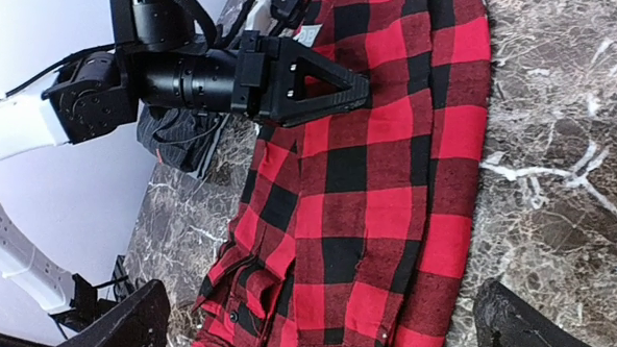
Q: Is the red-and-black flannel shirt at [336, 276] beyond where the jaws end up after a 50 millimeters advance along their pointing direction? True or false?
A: true
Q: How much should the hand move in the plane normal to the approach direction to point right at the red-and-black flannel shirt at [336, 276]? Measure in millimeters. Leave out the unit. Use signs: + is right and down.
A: 11, 125
